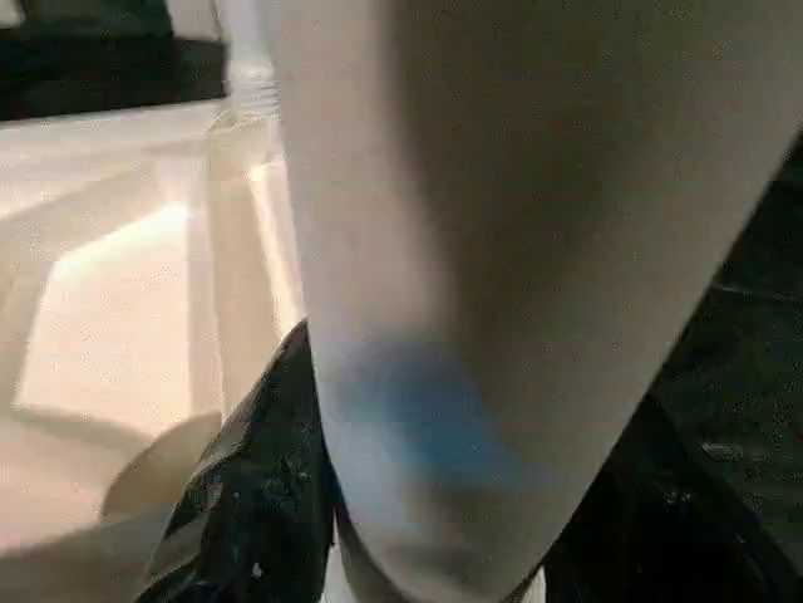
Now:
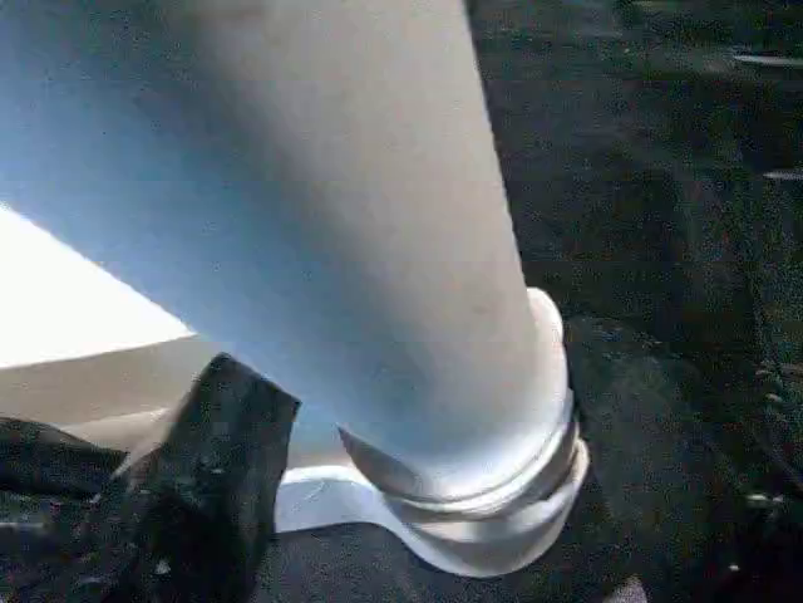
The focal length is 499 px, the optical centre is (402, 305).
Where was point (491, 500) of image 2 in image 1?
out of view
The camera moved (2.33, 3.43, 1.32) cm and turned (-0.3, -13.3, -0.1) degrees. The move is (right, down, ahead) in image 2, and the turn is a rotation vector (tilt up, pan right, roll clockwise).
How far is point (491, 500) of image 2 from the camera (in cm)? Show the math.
Match in image 1: out of view, so can't triangulate
Depth ≈ 9.4 cm
